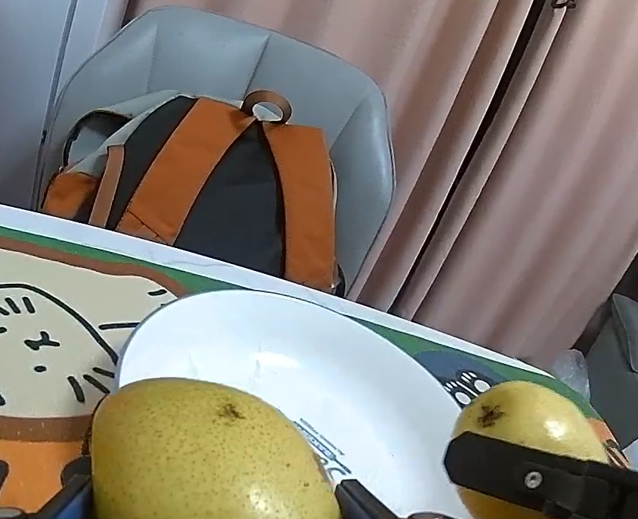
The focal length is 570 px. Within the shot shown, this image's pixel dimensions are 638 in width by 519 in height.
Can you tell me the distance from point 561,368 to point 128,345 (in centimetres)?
202.7

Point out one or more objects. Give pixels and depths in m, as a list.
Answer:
- white plate [279,334]: 0.348 m

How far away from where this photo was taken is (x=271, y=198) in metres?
0.689

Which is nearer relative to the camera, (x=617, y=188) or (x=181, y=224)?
(x=181, y=224)

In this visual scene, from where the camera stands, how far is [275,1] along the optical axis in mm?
1346

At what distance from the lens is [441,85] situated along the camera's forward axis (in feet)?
4.860

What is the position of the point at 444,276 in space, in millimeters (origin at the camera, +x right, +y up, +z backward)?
(397, -46, -1764)

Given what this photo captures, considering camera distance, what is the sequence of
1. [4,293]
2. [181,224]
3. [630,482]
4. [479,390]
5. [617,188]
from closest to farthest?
[630,482] → [4,293] → [479,390] → [181,224] → [617,188]

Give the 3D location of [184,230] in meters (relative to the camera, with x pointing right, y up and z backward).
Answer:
(-0.150, 0.035, -0.626)

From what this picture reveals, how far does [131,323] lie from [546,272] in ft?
5.741

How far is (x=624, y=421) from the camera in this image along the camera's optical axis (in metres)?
1.674

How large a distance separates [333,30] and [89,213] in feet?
3.246

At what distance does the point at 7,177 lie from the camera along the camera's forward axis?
0.925 metres

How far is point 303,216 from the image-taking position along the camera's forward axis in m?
0.691

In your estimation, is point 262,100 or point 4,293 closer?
point 4,293

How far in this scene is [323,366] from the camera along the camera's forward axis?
1.154 ft

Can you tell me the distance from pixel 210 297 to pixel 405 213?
1.381m

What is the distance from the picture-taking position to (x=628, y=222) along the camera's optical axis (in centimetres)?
182.4
